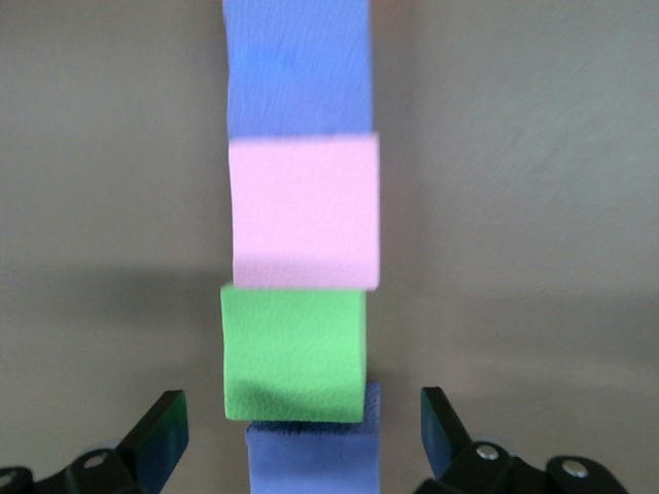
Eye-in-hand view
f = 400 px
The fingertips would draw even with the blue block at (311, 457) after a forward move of 0.3 inches.
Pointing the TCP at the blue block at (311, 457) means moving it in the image down.
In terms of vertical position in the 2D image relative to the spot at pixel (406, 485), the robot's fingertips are further up.
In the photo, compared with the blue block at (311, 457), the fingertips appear higher.
